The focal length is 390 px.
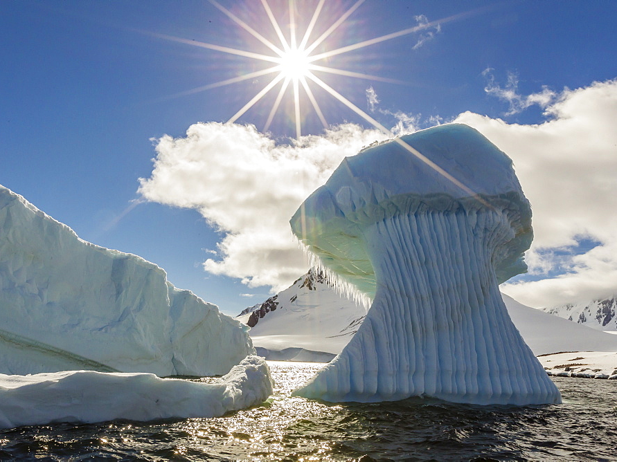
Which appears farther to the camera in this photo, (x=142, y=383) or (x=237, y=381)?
(x=237, y=381)

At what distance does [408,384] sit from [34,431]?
8295mm

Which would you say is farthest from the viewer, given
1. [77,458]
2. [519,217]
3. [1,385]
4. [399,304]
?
[519,217]

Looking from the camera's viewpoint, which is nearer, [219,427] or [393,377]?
[219,427]

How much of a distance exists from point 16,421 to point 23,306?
9.57 meters

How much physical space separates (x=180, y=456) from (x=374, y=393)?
613cm

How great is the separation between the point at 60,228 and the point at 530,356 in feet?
59.1

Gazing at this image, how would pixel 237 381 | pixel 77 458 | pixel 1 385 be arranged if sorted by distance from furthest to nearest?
pixel 237 381 → pixel 1 385 → pixel 77 458

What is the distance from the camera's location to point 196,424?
734 centimetres

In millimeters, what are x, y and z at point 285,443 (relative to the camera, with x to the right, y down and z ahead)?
(-351, 3301, 6096)

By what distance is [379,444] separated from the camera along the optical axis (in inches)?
246

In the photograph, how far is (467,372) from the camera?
10.9 meters

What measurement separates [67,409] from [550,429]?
356 inches

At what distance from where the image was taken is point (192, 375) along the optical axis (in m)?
20.9

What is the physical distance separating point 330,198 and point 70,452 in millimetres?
9460

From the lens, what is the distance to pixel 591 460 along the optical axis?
5684 mm

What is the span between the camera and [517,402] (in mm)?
10754

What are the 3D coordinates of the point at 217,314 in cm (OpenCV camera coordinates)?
(-536, 491, 2305)

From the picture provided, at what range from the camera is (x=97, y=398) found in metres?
7.31

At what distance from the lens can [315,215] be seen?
13044 millimetres

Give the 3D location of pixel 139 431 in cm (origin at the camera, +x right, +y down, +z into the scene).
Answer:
(-284, 339, 660)

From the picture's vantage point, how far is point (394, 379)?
10.5 metres

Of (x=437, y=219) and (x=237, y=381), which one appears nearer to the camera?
(x=237, y=381)
